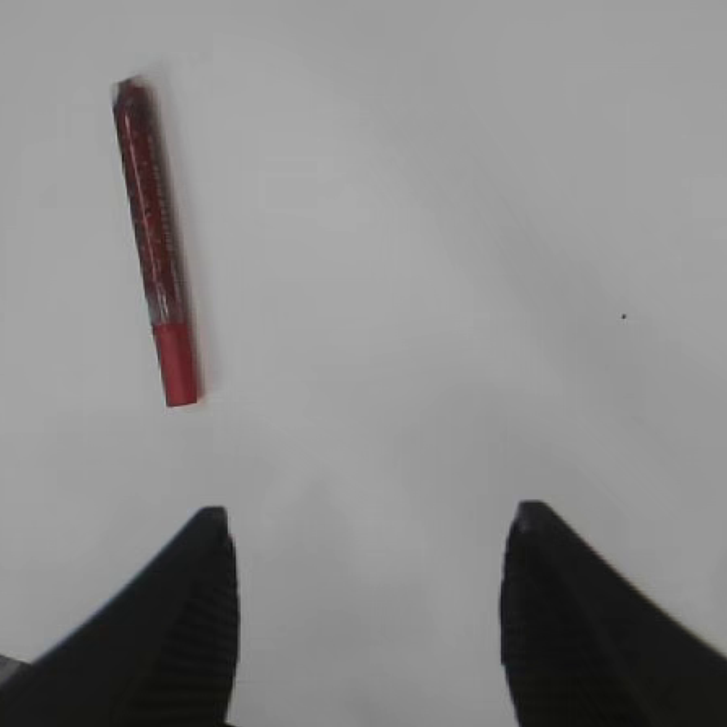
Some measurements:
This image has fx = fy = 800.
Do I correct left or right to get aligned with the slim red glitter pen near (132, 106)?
Left.
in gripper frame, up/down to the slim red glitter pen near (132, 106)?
1.3 in up.
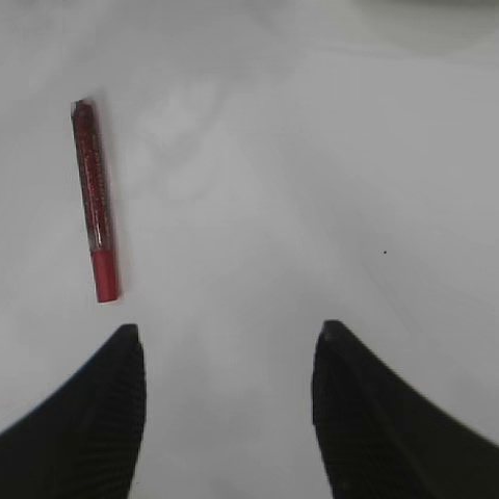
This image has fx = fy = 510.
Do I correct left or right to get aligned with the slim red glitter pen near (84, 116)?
Left.
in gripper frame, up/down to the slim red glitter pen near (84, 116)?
0.2 in up.
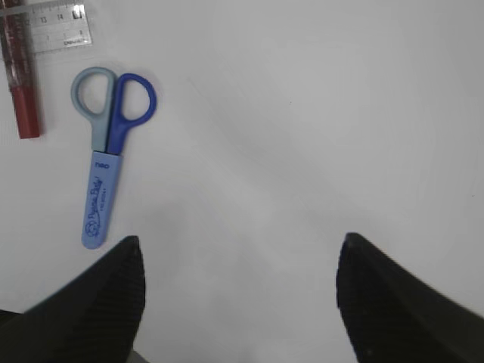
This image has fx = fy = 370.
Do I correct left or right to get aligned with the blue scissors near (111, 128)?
Left.
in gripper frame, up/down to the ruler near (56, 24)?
2.3 in up.
